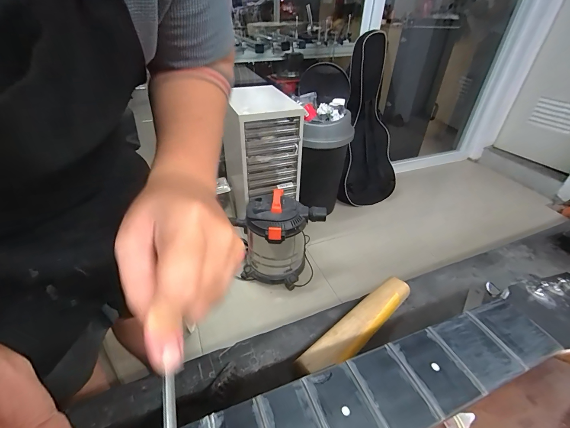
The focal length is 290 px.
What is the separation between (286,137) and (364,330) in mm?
1060

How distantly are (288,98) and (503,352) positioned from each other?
55.79 inches

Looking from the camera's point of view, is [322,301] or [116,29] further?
[322,301]

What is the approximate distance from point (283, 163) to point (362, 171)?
2.186 ft

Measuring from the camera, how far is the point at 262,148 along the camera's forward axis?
1.26 metres

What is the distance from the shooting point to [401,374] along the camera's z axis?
0.550ft

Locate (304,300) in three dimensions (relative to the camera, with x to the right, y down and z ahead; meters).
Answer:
(0.087, 0.390, 1.292)

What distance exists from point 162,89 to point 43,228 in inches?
10.61

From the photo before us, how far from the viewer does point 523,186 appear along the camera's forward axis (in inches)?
80.97

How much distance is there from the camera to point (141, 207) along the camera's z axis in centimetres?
19.5

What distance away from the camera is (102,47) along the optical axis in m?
0.22

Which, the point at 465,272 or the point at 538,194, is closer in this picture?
the point at 465,272

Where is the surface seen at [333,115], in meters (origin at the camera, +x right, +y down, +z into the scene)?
(0.250, -0.509, 1.486)

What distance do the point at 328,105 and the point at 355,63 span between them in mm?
332

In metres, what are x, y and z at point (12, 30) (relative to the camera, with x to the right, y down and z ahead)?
(-0.169, -0.114, 0.177)

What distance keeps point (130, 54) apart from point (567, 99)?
2476 mm

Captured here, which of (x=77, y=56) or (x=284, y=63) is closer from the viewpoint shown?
(x=77, y=56)

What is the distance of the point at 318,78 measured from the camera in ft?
5.18

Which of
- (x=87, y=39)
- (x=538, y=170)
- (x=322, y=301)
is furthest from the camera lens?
(x=538, y=170)

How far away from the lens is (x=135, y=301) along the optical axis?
0.18 m

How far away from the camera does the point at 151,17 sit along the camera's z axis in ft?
0.77

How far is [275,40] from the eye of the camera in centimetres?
158.0

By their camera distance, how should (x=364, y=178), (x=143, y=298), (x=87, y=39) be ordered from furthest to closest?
(x=364, y=178), (x=87, y=39), (x=143, y=298)
